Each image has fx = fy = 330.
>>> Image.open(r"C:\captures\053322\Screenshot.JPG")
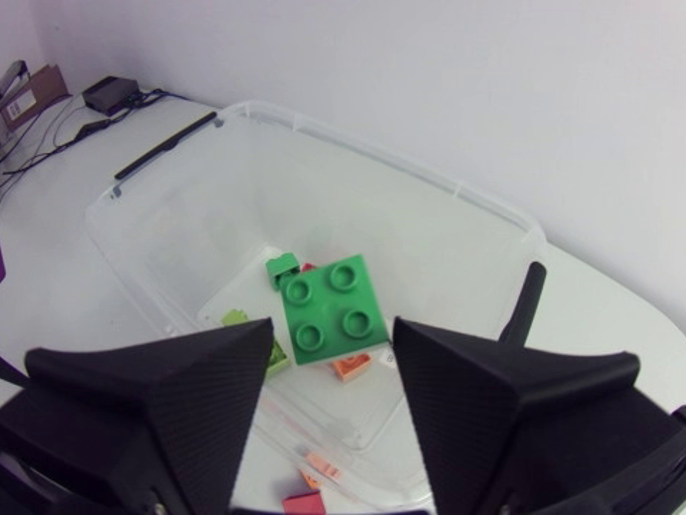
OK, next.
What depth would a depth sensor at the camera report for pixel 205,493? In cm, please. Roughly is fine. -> 6
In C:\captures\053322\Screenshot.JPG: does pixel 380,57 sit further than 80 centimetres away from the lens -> no
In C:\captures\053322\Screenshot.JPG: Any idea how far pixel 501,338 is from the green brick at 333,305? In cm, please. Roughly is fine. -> 8
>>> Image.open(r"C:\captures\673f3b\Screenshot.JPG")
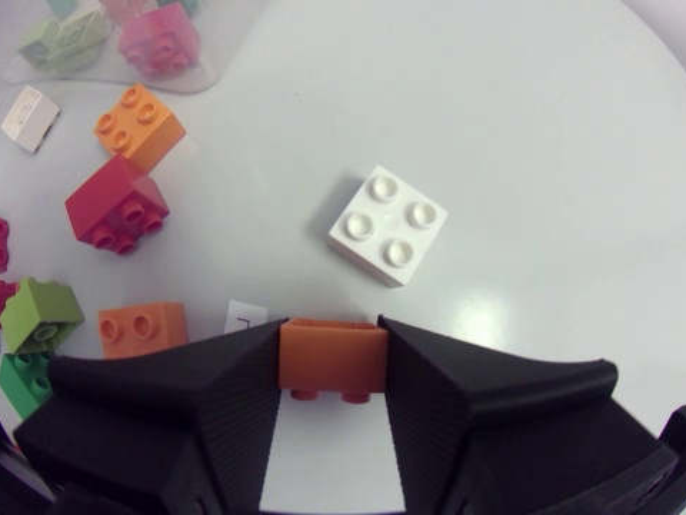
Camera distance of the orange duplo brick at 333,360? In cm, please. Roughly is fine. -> 9
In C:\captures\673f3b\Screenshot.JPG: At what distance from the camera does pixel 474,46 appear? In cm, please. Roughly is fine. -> 15
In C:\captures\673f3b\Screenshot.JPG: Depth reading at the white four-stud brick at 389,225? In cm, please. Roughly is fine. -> 11
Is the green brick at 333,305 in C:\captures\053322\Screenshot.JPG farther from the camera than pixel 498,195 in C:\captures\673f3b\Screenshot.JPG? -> no
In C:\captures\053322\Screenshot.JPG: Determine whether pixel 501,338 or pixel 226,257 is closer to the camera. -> pixel 501,338
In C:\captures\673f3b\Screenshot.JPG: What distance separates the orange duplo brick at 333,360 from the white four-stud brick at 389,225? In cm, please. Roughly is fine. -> 5
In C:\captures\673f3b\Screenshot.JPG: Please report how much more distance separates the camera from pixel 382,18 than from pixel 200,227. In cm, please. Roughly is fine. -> 2
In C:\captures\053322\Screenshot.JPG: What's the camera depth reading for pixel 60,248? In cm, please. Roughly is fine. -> 38
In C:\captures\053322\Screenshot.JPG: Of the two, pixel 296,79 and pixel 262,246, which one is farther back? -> pixel 296,79
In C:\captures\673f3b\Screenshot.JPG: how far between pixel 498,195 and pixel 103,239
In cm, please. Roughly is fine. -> 17
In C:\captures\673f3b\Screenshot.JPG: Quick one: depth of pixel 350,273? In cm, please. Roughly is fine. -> 12
